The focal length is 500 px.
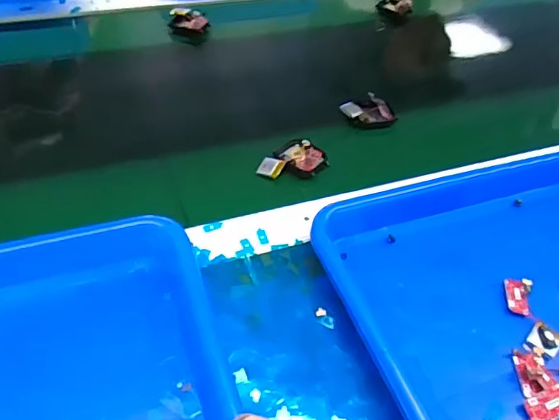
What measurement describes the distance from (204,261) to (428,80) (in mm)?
1066

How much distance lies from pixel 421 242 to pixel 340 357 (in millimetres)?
118

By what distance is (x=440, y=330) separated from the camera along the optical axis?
342 mm

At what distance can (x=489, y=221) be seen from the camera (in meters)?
0.42

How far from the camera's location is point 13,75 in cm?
85.6

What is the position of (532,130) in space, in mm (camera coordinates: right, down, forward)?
(666, -208, 1307)

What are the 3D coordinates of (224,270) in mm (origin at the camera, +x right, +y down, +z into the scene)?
(-41, 45, 372)

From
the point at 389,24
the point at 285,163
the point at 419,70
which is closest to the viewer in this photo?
the point at 285,163

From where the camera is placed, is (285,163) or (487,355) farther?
(285,163)

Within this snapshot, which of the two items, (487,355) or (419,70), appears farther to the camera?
(419,70)

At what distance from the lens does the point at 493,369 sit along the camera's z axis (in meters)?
0.33

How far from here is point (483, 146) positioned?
140.5 cm

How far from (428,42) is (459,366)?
1.08 metres

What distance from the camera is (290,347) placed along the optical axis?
333mm

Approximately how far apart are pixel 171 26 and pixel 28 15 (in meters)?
0.18

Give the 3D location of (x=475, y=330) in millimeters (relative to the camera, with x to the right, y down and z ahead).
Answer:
(136, 84, 345)

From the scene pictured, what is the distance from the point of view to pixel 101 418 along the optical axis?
1.136 feet

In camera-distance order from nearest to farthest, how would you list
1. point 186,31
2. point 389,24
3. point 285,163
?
point 285,163 → point 186,31 → point 389,24

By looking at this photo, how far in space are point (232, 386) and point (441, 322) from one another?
151mm

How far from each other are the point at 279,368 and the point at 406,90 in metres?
1.10

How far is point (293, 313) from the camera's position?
0.35m

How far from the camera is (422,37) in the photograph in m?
1.23

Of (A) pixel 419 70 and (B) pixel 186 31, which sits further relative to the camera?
(A) pixel 419 70
